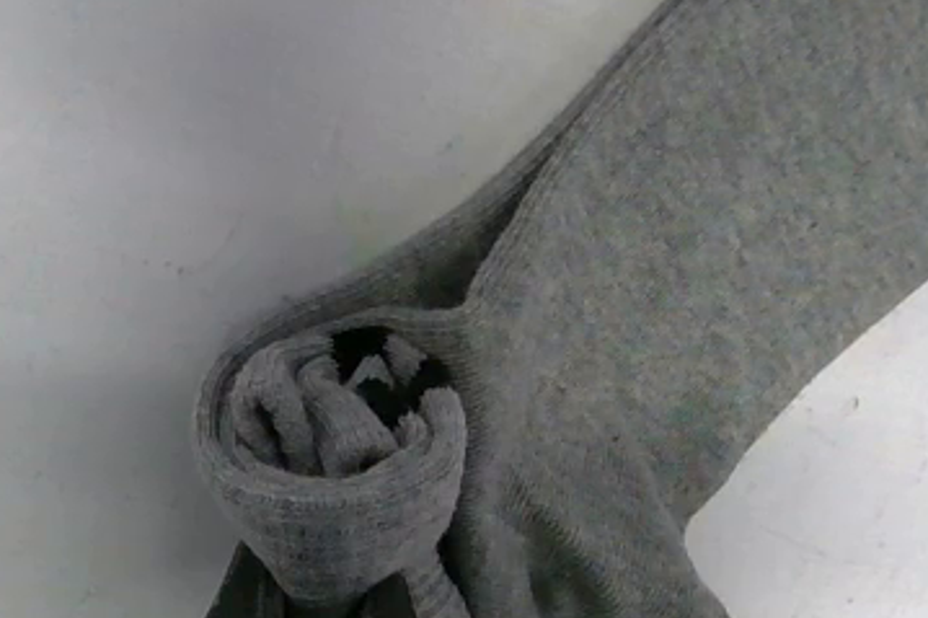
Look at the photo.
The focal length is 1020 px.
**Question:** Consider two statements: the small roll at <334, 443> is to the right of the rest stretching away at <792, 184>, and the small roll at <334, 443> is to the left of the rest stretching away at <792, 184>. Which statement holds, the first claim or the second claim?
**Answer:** the second claim

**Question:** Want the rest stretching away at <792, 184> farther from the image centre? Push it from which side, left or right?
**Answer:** left

